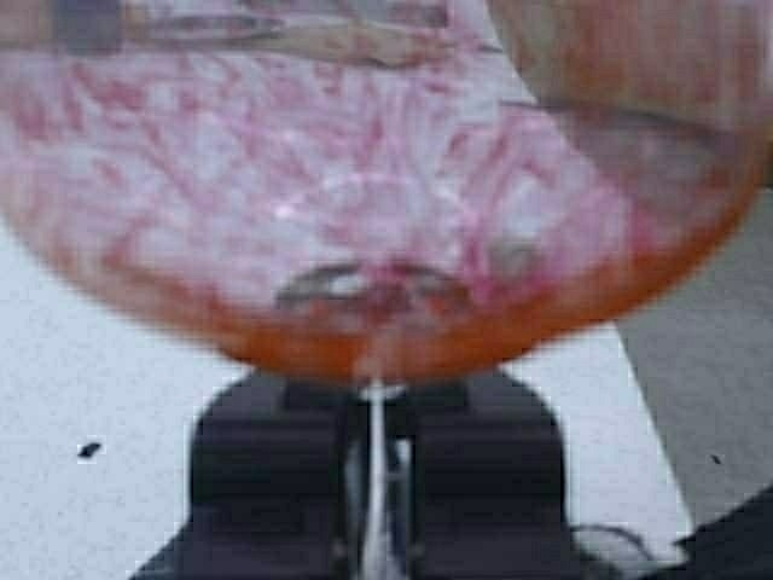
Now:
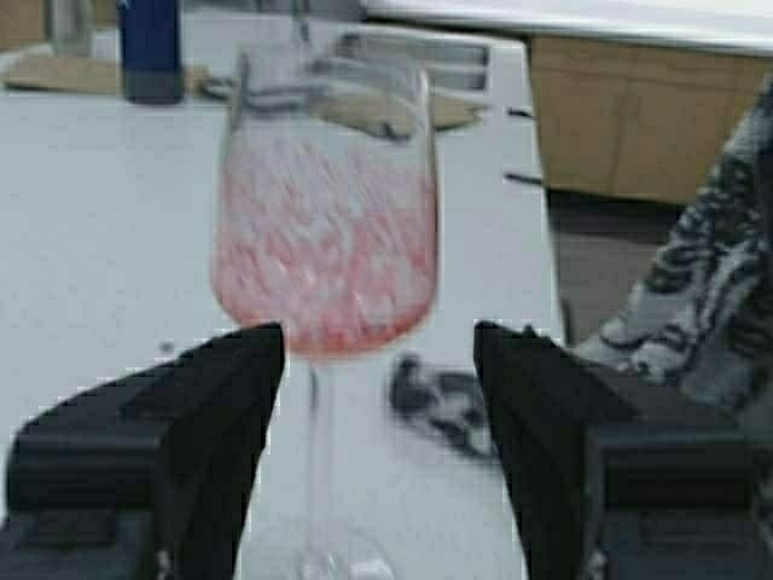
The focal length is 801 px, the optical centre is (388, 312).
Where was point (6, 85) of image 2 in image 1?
out of view
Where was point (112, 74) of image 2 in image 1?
out of view
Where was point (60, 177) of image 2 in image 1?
out of view
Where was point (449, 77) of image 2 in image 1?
out of view
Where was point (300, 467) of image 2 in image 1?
out of view
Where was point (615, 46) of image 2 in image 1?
out of view
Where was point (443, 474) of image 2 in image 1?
out of view
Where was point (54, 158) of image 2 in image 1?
out of view
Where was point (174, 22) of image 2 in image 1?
out of view
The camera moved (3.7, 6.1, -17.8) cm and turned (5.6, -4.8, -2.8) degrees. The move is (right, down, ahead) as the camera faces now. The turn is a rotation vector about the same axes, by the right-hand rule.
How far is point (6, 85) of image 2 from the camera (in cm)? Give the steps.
Same point in image 1: out of view, so can't triangulate
Estimated depth: about 117.1 cm
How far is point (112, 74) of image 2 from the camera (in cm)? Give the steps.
Same point in image 1: out of view, so can't triangulate
Estimated depth: about 128.0 cm
